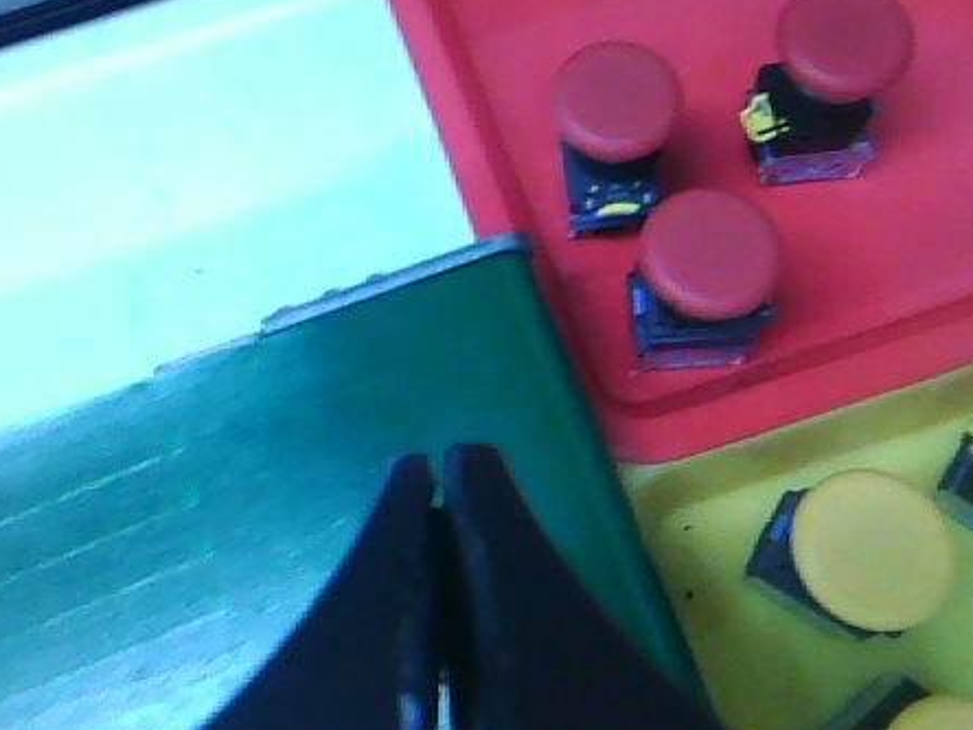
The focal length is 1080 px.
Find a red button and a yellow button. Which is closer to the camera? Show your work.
Red button: pixel (711, 251), depth ≈ 29.1 cm
Yellow button: pixel (871, 540), depth ≈ 26.4 cm
Comparison: 26.4 < 29.1
Closer: yellow button
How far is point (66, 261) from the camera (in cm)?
39.4
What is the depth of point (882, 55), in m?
0.309
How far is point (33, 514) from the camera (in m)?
0.290
